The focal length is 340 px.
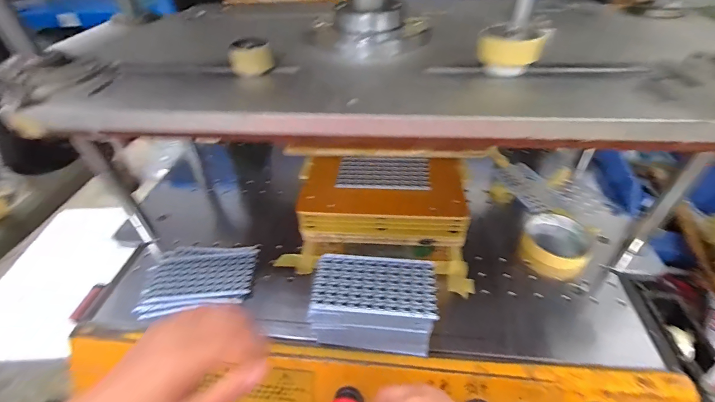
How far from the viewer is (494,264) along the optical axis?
44.1 centimetres

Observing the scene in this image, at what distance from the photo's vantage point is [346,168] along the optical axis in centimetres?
44.6

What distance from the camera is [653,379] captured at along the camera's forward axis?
331mm

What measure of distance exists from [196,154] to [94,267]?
26.9cm

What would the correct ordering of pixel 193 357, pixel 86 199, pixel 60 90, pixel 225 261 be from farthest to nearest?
pixel 86 199
pixel 225 261
pixel 60 90
pixel 193 357

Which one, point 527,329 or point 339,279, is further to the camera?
point 527,329

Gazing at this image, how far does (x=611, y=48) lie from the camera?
0.35 meters

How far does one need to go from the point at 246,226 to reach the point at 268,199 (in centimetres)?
8.6

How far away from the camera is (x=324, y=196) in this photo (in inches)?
16.60

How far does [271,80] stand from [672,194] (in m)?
0.46

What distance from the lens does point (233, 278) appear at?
0.43 meters

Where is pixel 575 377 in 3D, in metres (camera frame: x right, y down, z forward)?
(0.213, 0.172, 0.336)

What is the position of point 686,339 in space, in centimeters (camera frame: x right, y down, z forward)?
(35.6, 15.0, 37.3)

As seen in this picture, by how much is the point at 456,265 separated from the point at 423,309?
0.14 meters

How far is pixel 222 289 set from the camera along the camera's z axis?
0.41m

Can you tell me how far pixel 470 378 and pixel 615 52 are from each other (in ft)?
1.17

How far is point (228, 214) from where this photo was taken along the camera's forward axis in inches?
31.00

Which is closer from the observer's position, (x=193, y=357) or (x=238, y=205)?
(x=193, y=357)

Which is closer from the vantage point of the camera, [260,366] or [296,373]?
[260,366]

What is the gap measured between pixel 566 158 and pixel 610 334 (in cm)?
31.0

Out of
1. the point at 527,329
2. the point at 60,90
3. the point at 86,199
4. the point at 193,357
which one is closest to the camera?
the point at 193,357

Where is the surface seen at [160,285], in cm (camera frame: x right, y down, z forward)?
(-24.4, 10.5, 42.6)

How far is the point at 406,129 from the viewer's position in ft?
0.91
